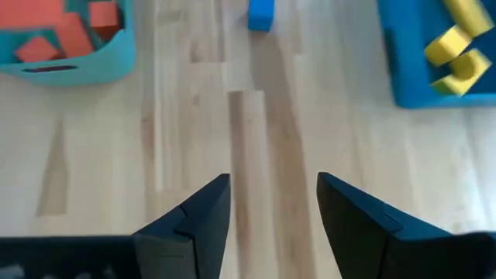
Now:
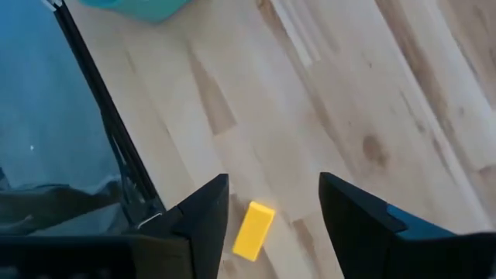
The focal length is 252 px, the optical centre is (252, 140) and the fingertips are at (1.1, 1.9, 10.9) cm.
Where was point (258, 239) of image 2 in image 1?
out of view
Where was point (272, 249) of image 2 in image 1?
out of view
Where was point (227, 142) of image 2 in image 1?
[48, 225]
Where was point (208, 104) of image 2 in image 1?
[50, 183]
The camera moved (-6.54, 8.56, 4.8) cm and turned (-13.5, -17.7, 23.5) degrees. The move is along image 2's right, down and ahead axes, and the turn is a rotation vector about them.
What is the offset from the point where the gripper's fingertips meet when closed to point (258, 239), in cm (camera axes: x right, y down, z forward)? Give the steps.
In image 1: out of view, so can't triangulate
Depth ≈ 27.9 cm
Right of the camera = (x − centre x) × depth / focal length = (258 − 252) × 27.9 / 252 = 0.7 cm
Down from the camera = (y − centre y) × depth / focal length = (239 − 140) × 27.9 / 252 = 11.0 cm
From the fingertips = (right, down, depth) − fingertips = (0.7, 11.0, 27.9) − (1.1, 1.9, 10.9) = (-0.4, 9.1, 17.0) cm
Would the fingertips close on that exact spot? no
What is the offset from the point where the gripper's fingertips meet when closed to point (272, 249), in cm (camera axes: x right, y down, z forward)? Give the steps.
In image 1: out of view, so can't triangulate
Depth ≈ 29.2 cm
Right of the camera = (x − centre x) × depth / focal length = (272 − 252) × 29.2 / 252 = 2.3 cm
Down from the camera = (y − centre y) × depth / focal length = (249 − 140) × 29.2 / 252 = 12.6 cm
From the fingertips = (right, down, depth) − fingertips = (2.3, 12.6, 29.2) − (1.1, 1.9, 10.9) = (1.2, 10.7, 18.3) cm
Would the fingertips close on that exact spot? no
